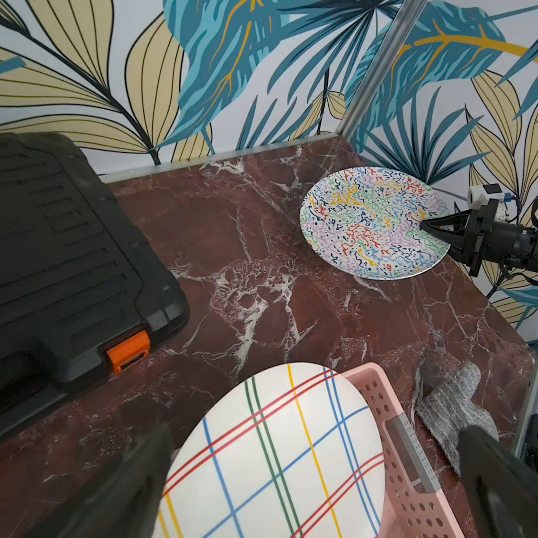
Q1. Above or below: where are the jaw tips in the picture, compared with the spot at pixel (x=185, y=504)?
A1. above

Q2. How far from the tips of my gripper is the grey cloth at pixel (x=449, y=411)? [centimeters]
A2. 43.1 cm

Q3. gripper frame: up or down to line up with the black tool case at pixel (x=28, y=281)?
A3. down

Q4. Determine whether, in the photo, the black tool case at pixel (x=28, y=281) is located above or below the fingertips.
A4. above

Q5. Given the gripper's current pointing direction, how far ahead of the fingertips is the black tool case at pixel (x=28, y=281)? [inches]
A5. 6.9 in

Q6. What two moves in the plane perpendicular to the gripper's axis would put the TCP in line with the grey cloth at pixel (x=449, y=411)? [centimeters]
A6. right 20.2 cm, down 29.1 cm

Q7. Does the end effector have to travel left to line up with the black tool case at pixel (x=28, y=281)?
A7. yes

